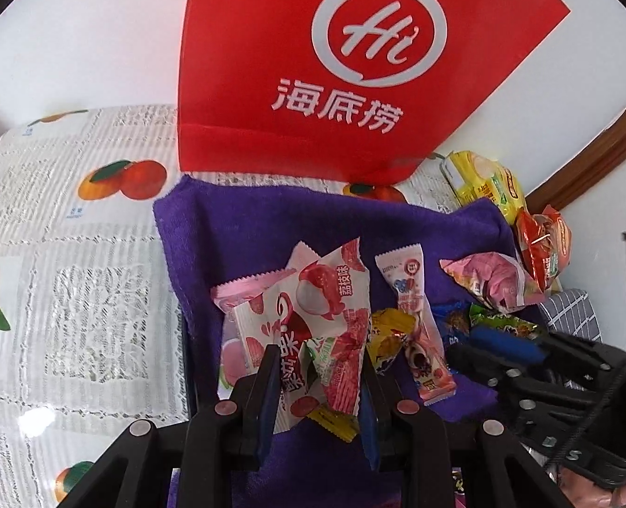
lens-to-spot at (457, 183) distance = 348 mm.
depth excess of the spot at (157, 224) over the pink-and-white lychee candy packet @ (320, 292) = 51 mm.
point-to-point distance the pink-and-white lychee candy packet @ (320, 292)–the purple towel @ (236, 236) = 100 mm.
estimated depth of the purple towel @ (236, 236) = 190 mm.
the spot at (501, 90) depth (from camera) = 288 mm.
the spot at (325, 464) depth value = 145 mm.
